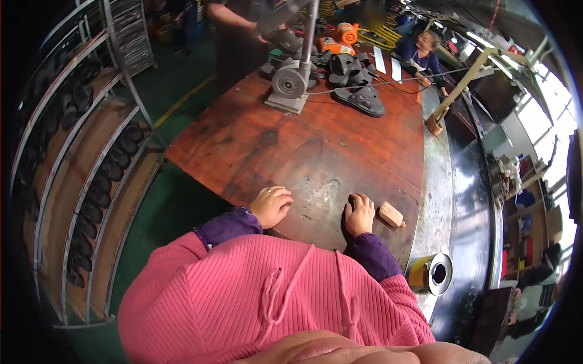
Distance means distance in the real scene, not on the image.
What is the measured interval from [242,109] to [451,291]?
3.931 feet

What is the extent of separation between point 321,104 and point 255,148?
35.1 centimetres

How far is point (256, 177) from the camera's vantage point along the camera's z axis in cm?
54.7

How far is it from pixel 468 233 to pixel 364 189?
0.730 metres

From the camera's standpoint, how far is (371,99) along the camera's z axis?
0.736 metres

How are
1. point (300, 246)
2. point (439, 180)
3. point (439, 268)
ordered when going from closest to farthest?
point (300, 246)
point (439, 268)
point (439, 180)

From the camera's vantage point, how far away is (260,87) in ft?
2.375

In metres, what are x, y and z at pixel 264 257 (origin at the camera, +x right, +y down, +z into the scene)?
(-0.049, 0.122, 0.261)

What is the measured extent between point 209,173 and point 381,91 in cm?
94.4

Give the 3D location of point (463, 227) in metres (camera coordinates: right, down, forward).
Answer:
(0.857, 0.259, 0.649)

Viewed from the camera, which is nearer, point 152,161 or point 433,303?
point 433,303

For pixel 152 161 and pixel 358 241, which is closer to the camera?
pixel 358 241

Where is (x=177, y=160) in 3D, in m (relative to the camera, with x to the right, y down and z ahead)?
(-0.381, -0.054, 0.508)

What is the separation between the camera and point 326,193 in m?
0.568

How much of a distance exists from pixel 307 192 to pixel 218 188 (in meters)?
0.262

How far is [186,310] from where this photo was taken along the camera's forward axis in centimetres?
12.7

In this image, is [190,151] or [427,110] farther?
[427,110]

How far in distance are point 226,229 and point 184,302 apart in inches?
9.46

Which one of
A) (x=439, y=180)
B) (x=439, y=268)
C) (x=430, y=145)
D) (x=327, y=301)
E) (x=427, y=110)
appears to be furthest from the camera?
(x=427, y=110)

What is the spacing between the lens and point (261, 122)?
2.082ft

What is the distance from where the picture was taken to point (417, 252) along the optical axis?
524 mm

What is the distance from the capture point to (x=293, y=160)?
59.3 cm

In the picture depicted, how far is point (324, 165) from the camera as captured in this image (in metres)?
0.608
